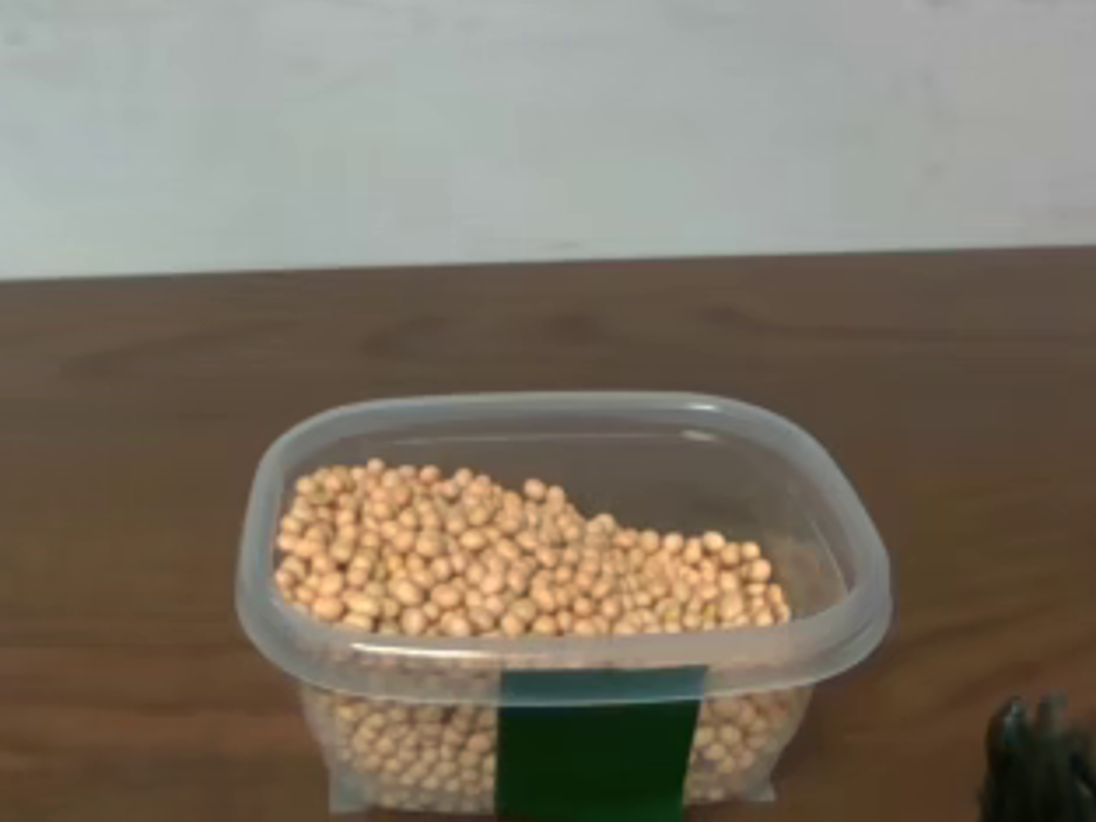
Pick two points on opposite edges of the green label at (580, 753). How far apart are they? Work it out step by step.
Actual span ≈ 4.4 cm
Edge pixels: (498, 753), (688, 753)
Apparent span = 688 - 498 = 190 px
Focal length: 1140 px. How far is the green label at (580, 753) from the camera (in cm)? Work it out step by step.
Distance from the camera = focal length × actual span / apparent span = 1140 × 4.4 / 190 = 26.4 cm
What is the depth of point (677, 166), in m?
0.580
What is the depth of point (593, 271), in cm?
59.8
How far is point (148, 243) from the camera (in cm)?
59.8
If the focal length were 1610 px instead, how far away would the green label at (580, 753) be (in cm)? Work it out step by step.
Distance from the camera = focal length × actual span / apparent span = 1610 × 4.4 / 190 = 37.3 cm
